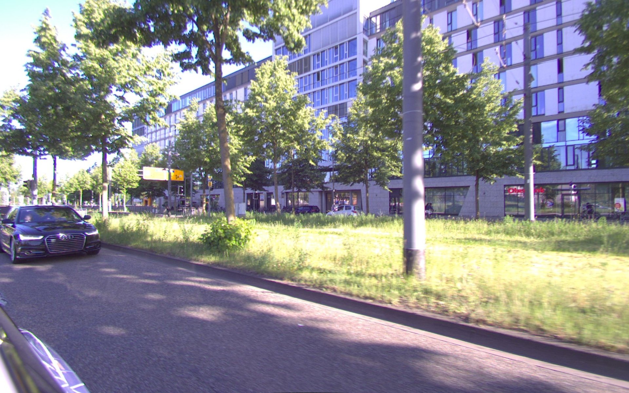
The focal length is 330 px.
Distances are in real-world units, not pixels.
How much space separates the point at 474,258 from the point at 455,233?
6896 millimetres

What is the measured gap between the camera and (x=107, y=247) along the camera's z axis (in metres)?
10.5

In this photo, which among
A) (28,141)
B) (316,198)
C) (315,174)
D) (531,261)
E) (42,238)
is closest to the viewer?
(531,261)

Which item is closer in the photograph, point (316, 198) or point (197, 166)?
point (197, 166)

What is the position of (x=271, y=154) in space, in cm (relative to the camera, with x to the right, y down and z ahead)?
(-295, -302, 2495)

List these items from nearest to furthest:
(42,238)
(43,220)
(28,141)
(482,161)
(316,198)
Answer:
1. (42,238)
2. (43,220)
3. (28,141)
4. (482,161)
5. (316,198)

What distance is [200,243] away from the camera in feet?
31.4

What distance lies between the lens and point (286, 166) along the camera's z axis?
41059 mm

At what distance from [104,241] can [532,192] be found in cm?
1677

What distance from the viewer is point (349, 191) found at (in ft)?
165

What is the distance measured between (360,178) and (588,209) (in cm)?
1982

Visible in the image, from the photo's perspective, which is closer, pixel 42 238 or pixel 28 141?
pixel 42 238

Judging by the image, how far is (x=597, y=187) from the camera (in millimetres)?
31160

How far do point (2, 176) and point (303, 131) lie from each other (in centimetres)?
3407

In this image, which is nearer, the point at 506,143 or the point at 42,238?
the point at 42,238

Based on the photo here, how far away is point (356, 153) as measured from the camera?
32.1 metres

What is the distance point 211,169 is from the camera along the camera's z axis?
2873 cm

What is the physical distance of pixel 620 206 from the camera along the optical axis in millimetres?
30189

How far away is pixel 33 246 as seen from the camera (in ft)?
28.7

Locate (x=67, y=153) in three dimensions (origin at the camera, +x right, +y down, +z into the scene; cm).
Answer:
(-1492, -250, 2015)

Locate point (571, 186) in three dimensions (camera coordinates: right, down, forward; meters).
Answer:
(23.64, -0.79, 29.53)

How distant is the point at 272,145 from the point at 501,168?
57.0ft

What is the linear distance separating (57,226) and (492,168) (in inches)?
992
